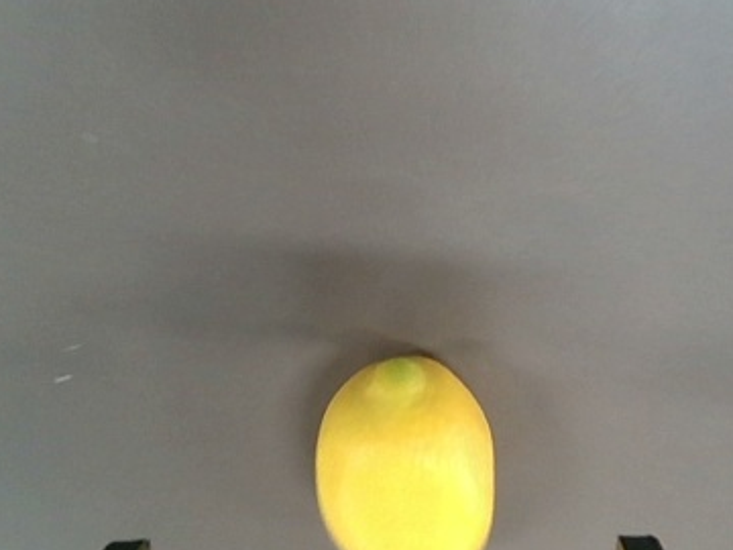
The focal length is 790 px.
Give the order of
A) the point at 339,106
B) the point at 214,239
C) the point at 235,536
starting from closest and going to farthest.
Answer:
the point at 339,106, the point at 214,239, the point at 235,536

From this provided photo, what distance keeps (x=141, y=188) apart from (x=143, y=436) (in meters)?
0.10

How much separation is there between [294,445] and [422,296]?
84mm

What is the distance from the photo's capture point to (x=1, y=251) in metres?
0.31

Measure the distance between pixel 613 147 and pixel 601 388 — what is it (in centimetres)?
9.4

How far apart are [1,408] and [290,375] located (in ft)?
0.40

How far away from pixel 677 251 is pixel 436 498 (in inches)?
4.77

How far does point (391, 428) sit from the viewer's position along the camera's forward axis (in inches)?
10.20

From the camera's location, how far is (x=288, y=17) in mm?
263

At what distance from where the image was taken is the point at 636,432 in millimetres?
303

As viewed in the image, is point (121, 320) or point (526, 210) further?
point (121, 320)

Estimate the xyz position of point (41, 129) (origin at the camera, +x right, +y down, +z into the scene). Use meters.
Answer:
(-0.114, -0.052, 0.288)

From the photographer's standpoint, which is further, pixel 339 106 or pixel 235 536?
pixel 235 536

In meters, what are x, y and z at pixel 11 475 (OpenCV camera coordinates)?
(-0.149, 0.085, 0.346)

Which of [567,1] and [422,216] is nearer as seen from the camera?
[567,1]

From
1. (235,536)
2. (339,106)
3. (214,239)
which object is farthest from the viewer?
(235,536)

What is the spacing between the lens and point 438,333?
0.30 metres

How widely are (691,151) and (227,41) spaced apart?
0.532 ft

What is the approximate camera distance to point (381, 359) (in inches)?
12.00

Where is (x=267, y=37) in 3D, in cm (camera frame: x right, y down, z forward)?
(-3.3, -7.9, 26.6)

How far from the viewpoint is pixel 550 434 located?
0.31 m

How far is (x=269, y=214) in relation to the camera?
289mm

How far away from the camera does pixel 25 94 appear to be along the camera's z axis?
0.932 ft
